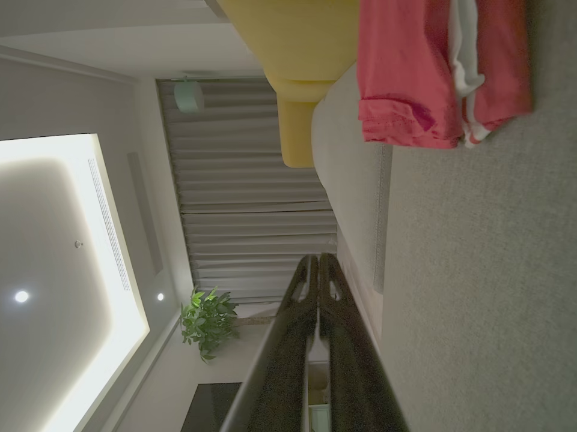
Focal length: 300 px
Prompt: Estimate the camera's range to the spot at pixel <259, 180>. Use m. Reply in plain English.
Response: The camera sees the spot at pixel <259, 180> at a depth of 3.84m.

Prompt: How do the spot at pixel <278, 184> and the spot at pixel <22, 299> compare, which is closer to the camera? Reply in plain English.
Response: Comparing how far the spot at pixel <278, 184> and the spot at pixel <22, 299> are from the camera, the nearer is the spot at pixel <22, 299>.

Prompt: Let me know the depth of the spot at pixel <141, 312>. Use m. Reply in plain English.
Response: The camera is separated from the spot at pixel <141, 312> by 3.31m.

